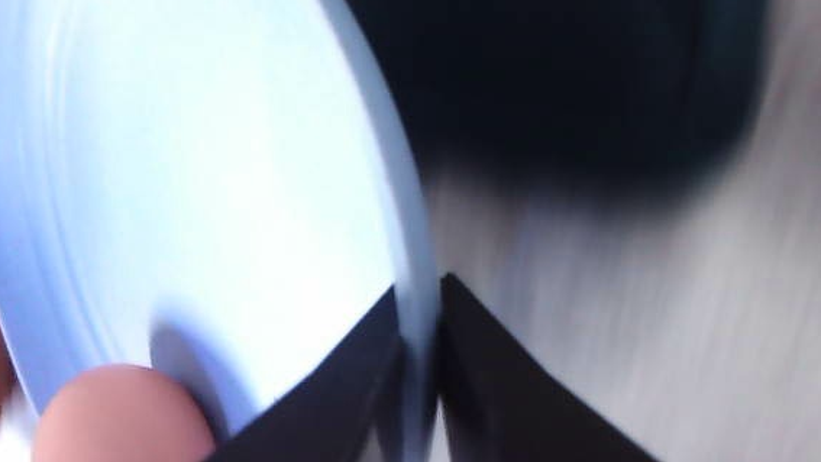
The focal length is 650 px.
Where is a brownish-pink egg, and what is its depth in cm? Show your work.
Position in the image: (120, 420)
Opposite edges: (39, 422), (203, 416)
Size in pixels = √((203 − 39)² + (422 − 416)²) = 164 px
Actual size ≈ 4.5 cm
Distance = focal length × actual size / size in pixels = 650 × 4.5 / 164 = 17.8 cm
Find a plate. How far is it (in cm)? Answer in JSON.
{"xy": [196, 196], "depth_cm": 17.7}
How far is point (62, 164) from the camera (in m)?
0.216
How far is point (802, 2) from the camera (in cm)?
13.3
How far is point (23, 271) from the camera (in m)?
0.221
